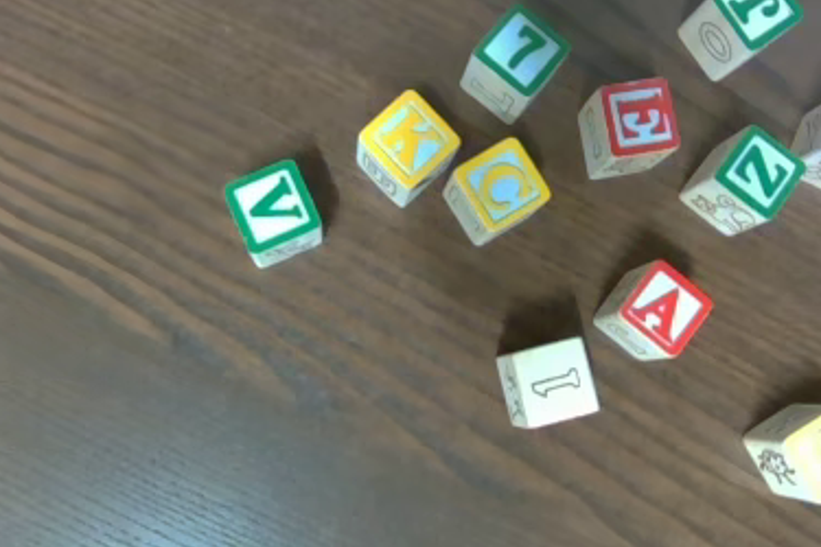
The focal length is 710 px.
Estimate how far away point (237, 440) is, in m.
0.299
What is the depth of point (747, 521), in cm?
30.9
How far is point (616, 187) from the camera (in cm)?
31.5
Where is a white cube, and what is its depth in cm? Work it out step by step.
Pixel: (552, 383)
Opposite edges: (505, 395), (592, 373)
Apparent size = √((592 - 505)² + (395 - 373)²) = 90 px
Real size ≈ 3.5 cm
Distance from the camera = focal length × real size / apparent size = 710 × 3.5 / 90 = 27.6 cm
